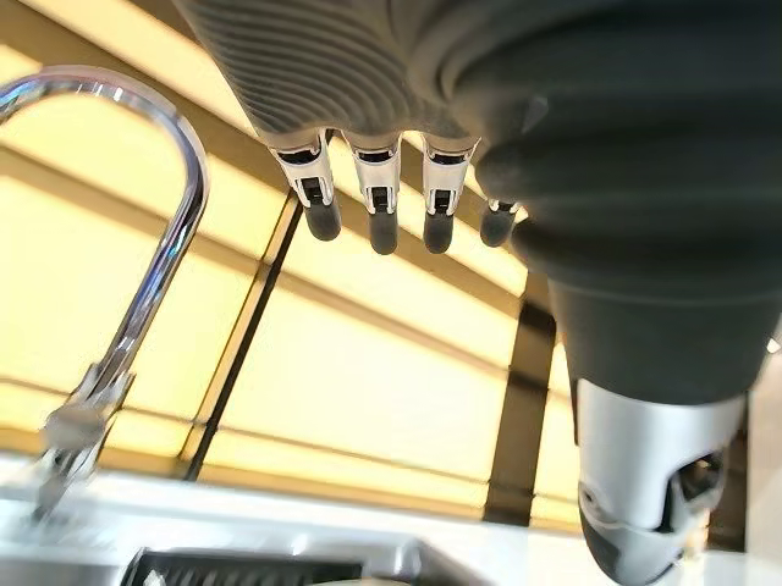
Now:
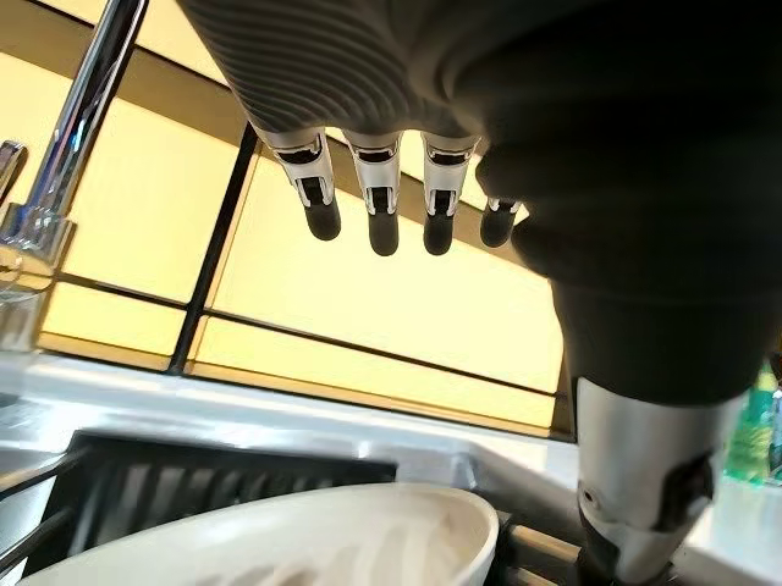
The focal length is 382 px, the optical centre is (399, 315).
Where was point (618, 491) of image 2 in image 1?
on the gripper
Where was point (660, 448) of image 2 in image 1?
on the gripper
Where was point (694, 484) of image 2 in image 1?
on the gripper
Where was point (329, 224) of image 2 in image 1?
on the gripper
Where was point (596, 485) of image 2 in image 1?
on the gripper
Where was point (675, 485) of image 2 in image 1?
on the gripper
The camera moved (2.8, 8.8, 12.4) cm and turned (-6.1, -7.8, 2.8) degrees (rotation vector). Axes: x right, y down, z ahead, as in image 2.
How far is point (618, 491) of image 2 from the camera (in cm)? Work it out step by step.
Same point in image 1: it moves with the camera, so can't triangulate
Depth by eye: about 8.5 cm
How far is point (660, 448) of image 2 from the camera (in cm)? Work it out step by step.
Same point in image 1: it moves with the camera, so can't triangulate
Depth by eye: about 7.5 cm
